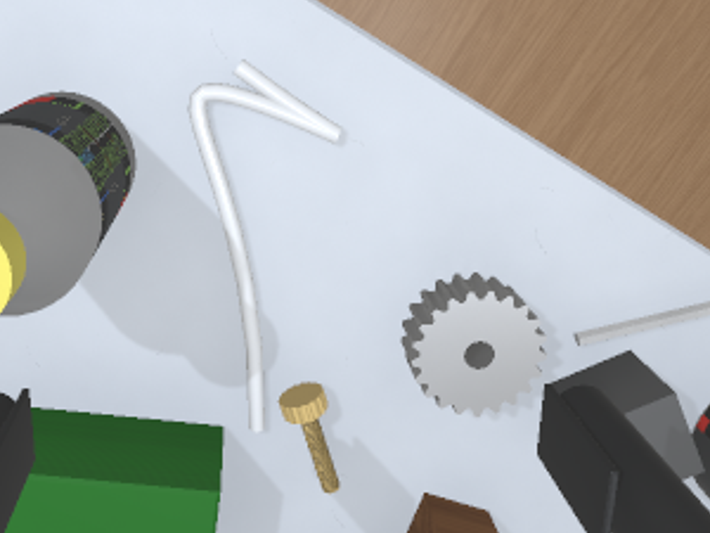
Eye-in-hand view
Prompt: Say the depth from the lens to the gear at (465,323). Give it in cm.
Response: 31.9 cm.

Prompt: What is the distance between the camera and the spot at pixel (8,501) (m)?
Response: 0.146 m.

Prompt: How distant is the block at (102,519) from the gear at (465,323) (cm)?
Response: 15.5 cm.

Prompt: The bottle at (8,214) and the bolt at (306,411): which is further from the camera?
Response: The bolt.

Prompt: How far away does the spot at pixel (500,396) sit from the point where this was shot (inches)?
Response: 13.0 in.

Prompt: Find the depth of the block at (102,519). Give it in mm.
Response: 296 mm.

